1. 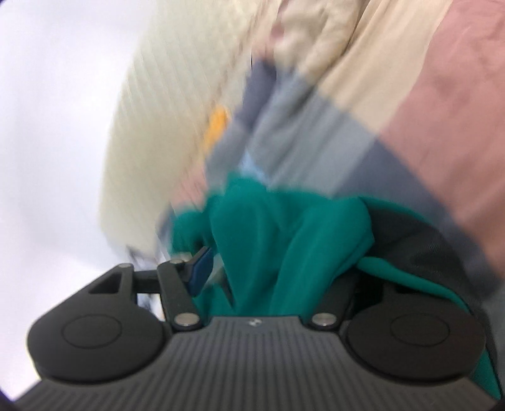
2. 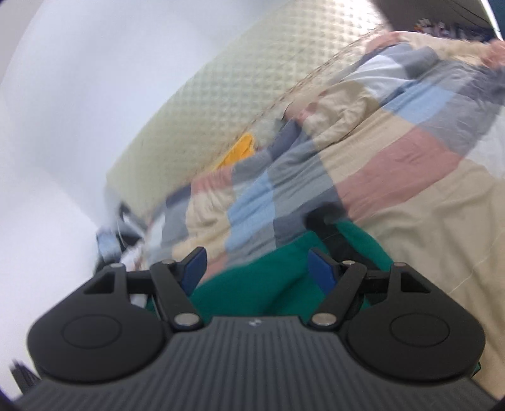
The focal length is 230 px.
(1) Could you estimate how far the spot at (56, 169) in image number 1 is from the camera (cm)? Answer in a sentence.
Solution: The distance between the camera and the spot at (56, 169) in image number 1 comes out to 116.5 cm.
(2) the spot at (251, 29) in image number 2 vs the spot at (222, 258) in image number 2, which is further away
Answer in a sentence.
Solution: Between the spot at (222, 258) in image number 2 and the spot at (251, 29) in image number 2, the one that lies farther from the camera is the spot at (251, 29) in image number 2.
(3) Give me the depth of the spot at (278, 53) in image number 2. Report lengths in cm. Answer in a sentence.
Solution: The spot at (278, 53) in image number 2 appears at a camera distance of 105.3 cm.
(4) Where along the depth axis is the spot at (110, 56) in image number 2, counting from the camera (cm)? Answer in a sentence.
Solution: Measured from the camera, the spot at (110, 56) in image number 2 is 112.9 cm away.
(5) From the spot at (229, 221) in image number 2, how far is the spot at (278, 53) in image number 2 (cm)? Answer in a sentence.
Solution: The spot at (229, 221) in image number 2 and the spot at (278, 53) in image number 2 sit about 88.9 cm from each other.
